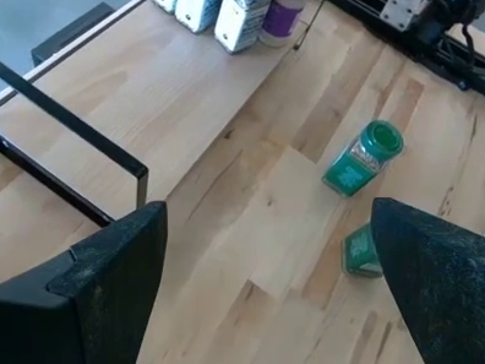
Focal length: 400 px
Nudging the dark-lidded spice jar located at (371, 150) sideways with fingers on its left side in the camera's view: toward the gripper or away from the gripper? Format: JSON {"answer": "away from the gripper"}
Where would the dark-lidded spice jar land, bottom or top, once the image is given a quarter-turn counterclockwise? Format: JSON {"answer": "top"}
